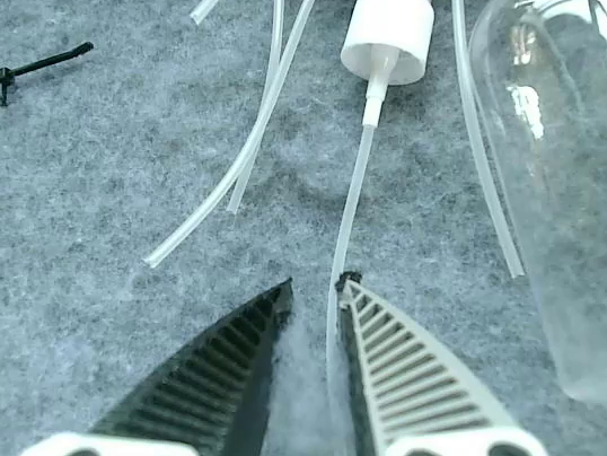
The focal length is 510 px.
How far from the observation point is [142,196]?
16.1cm

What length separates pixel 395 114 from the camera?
0.147m

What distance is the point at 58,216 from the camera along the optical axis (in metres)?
0.166

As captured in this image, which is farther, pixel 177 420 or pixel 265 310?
pixel 265 310

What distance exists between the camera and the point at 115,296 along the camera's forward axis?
0.518 feet

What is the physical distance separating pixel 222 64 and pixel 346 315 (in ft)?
0.292

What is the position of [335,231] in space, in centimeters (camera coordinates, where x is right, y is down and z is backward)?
(0.9, 0.1, -14.6)

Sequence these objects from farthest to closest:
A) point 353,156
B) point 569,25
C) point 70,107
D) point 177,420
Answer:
point 70,107 > point 353,156 > point 569,25 > point 177,420

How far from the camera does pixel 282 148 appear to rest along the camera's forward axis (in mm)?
153

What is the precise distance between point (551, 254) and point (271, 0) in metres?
0.112

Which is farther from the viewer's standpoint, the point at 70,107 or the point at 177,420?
the point at 70,107

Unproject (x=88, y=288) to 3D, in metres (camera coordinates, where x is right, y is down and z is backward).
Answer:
(-0.067, 0.019, -0.160)

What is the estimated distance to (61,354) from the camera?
0.523 ft

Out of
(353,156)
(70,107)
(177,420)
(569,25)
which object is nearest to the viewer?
(177,420)

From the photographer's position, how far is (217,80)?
0.160 metres

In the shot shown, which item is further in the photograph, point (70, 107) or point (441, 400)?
point (70, 107)

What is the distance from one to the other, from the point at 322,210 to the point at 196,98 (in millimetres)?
55

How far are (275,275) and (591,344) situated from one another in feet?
0.276

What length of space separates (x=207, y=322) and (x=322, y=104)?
0.240 feet

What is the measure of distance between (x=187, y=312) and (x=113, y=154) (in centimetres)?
5.7

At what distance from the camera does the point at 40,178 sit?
170 mm

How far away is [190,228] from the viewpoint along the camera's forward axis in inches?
6.13

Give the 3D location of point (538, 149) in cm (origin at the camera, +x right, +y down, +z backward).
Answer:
(6.2, -2.1, -13.3)
